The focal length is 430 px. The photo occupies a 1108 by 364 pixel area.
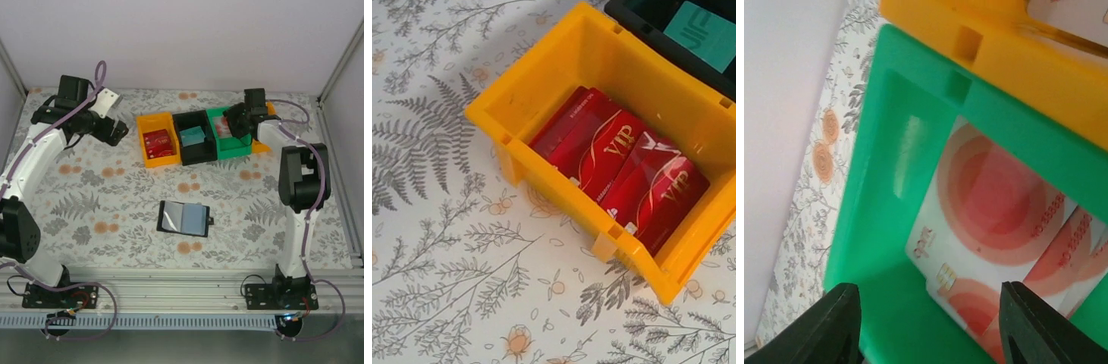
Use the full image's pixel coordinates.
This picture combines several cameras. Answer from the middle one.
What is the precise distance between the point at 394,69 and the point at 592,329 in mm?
277

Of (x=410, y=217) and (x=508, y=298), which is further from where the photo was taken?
(x=410, y=217)

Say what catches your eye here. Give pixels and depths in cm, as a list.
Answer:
- orange bin (696, 253): 29.3 cm

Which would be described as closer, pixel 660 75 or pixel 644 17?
pixel 660 75

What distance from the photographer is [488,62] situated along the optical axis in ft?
1.252

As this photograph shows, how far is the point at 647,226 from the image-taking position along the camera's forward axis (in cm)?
32.2

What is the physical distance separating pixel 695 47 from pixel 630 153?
115 mm

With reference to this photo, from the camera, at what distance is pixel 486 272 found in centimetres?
31.8

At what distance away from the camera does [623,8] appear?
30.4 cm

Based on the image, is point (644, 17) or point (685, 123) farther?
point (644, 17)

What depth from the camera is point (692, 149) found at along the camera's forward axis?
0.330 meters

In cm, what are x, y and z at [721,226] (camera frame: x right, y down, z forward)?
(11.5, 3.1, 29.9)

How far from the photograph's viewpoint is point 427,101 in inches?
14.48

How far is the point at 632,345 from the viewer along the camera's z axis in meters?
0.302

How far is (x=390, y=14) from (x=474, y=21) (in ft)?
0.263

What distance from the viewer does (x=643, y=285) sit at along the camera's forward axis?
31.6 cm

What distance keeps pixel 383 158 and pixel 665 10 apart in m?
0.266

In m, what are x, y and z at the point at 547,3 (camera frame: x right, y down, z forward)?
(-0.007, -0.166, 0.405)
